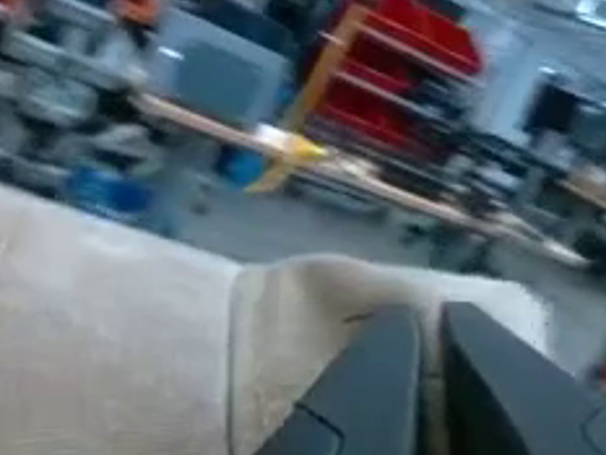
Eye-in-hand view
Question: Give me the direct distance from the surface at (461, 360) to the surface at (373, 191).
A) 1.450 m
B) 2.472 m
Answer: B

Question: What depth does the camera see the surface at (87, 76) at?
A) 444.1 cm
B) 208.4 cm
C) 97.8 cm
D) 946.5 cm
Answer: B

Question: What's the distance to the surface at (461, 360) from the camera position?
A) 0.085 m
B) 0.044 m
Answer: A

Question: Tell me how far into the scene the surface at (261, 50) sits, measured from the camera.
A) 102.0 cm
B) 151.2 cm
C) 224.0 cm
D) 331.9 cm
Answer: C

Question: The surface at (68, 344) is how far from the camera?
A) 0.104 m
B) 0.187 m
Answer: A

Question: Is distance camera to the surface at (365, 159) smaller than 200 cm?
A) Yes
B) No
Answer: B

